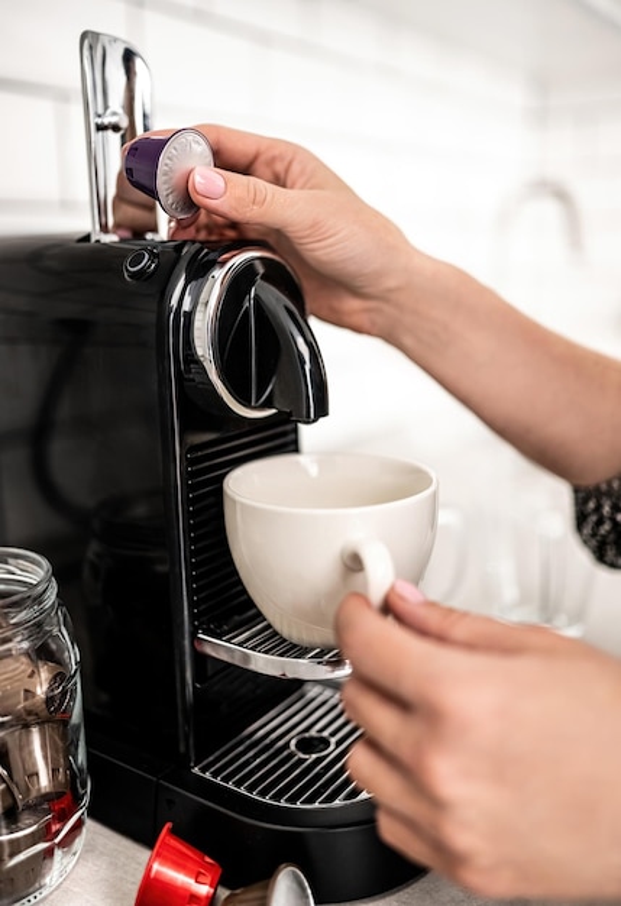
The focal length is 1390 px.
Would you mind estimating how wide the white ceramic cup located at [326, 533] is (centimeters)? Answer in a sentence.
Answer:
The true width of the white ceramic cup located at [326, 533] is 8.7cm.
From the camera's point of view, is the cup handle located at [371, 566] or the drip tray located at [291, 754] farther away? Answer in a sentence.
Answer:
When the drip tray located at [291, 754] and the cup handle located at [371, 566] are compared by camera distance, the farther is the drip tray.
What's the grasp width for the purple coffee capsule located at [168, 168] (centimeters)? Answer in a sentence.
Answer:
Edge to edge, the purple coffee capsule located at [168, 168] spans 3.7cm.
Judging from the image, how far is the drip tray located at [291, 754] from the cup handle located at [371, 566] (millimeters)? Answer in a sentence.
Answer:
The segment joining the drip tray located at [291, 754] and the cup handle located at [371, 566] has a length of 143mm.
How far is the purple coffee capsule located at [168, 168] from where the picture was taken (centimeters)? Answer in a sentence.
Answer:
The estimated depth of the purple coffee capsule located at [168, 168] from the camera is 58.9cm.
